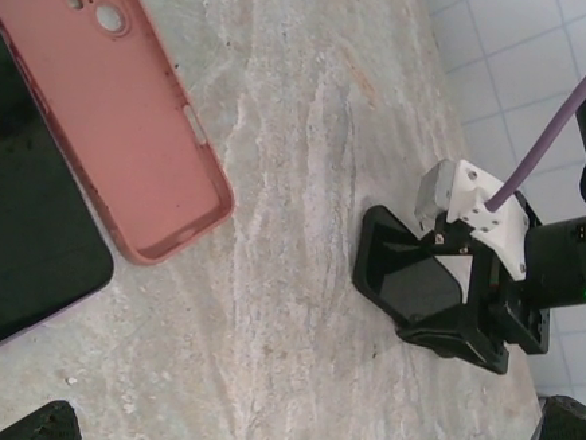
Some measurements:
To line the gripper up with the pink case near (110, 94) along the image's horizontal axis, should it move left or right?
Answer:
left
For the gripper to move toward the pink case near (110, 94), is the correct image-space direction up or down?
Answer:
up
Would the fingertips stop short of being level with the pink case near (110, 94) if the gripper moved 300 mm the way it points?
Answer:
no
